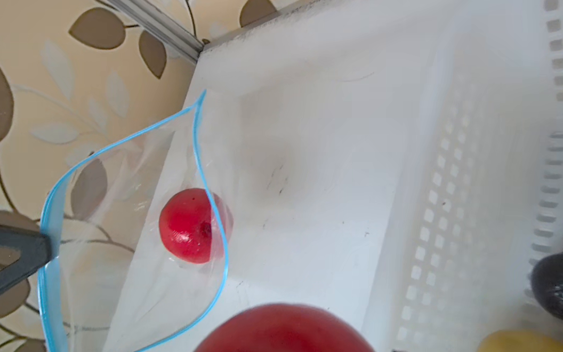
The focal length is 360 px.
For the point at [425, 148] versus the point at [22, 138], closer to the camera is the point at [425, 148].
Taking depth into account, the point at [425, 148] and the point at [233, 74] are 45 centimetres apart.
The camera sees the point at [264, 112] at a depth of 50 centimetres.
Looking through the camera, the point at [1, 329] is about 54 centimetres away.
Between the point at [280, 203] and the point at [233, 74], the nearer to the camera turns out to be the point at [280, 203].
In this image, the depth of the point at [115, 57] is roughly 67 centimetres.
